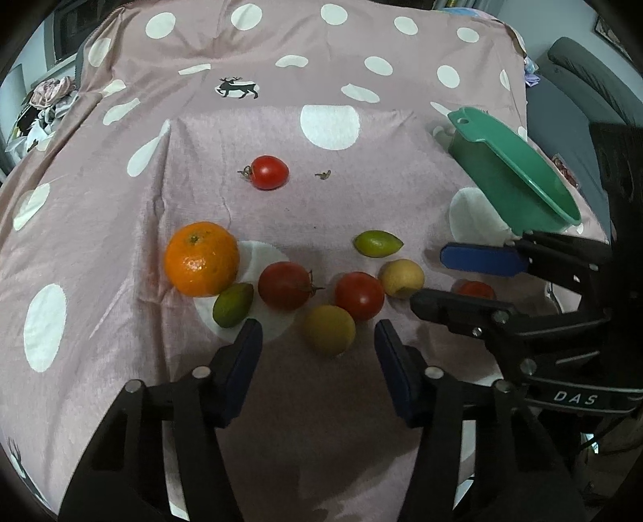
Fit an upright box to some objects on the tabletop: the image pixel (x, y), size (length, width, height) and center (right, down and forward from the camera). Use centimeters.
- red tomato: [284, 286], [2.7, 2.5, 2.0], [-2.0, 1.6, 13.5] cm

